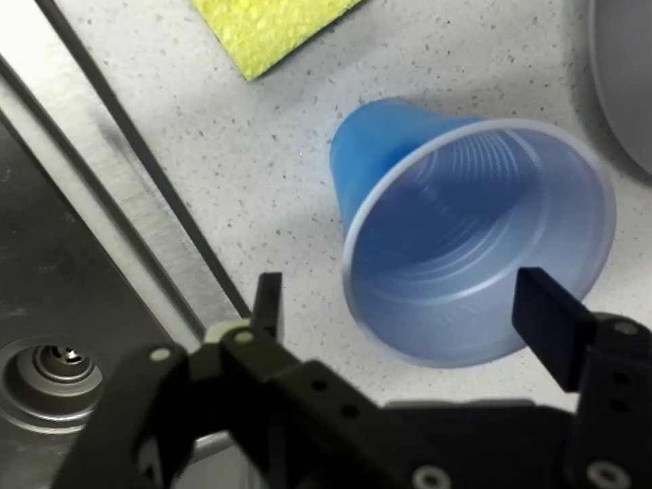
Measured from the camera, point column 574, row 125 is 281 millimetres away.
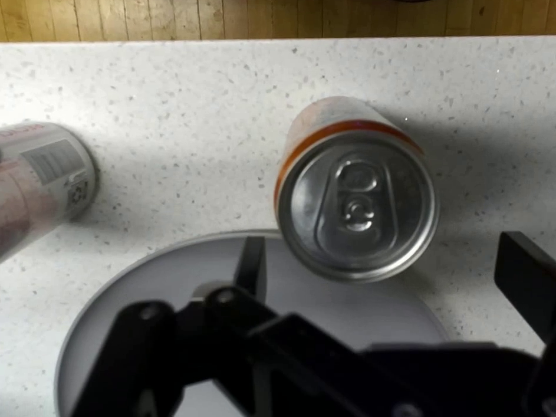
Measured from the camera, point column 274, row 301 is 275 millimetres away.
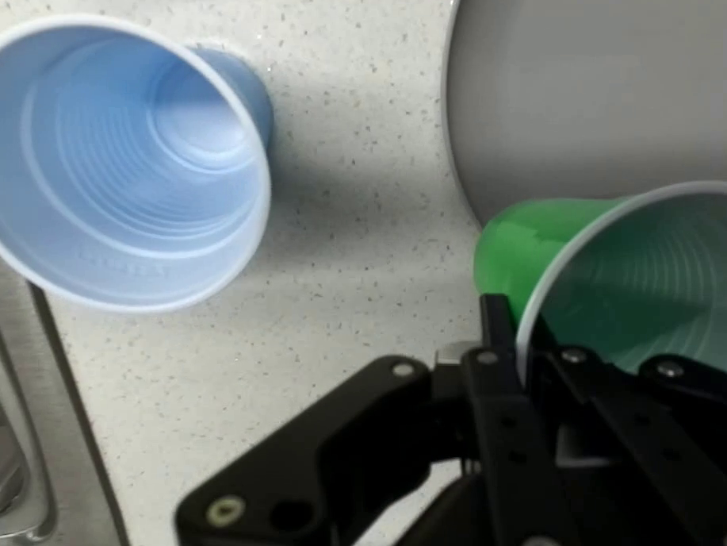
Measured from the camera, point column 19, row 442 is 380 millimetres away.
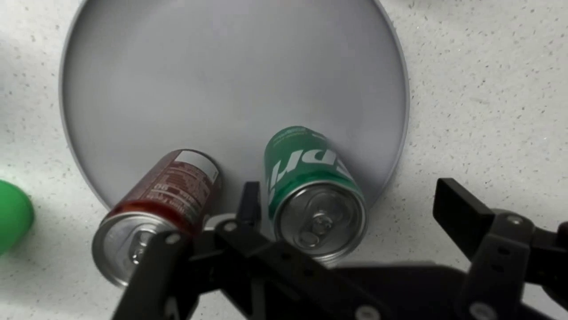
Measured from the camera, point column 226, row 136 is 273 millimetres away.
